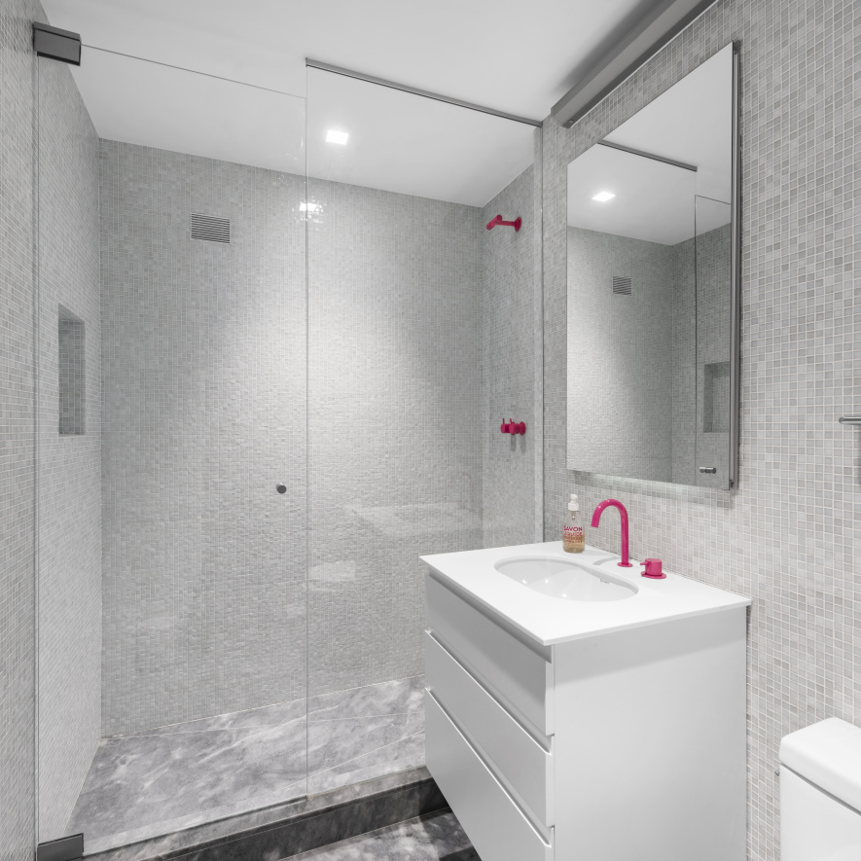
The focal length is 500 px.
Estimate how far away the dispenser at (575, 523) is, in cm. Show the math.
Endpoints: (573, 493), (573, 552)
True span ~ 18.6 cm
Apparent span = 552 - 493 = 59 px
Distance from the camera = focal length * true span / apparent span = 500 * 18.6 / 59 = 157.6 cm
